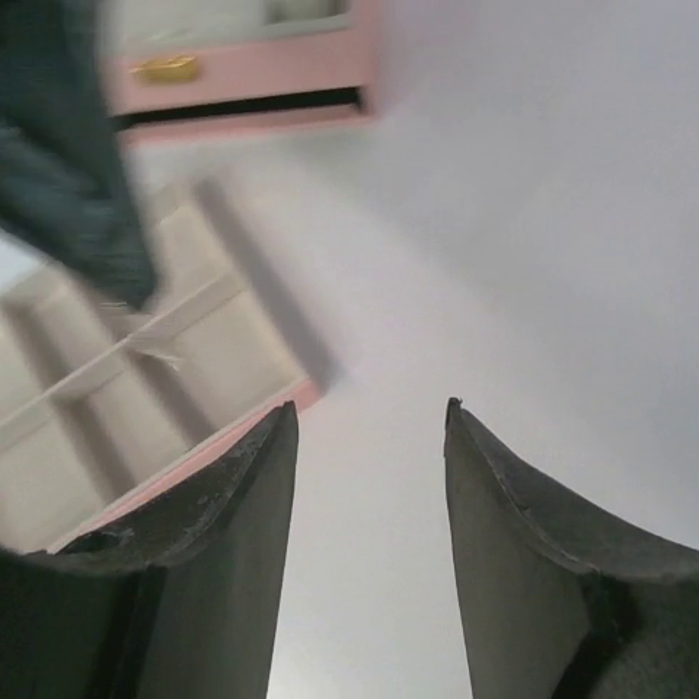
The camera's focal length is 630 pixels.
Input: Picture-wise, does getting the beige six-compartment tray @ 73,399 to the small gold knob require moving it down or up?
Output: up
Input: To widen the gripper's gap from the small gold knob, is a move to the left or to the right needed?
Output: right
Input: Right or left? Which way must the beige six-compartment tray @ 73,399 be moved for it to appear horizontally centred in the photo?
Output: right
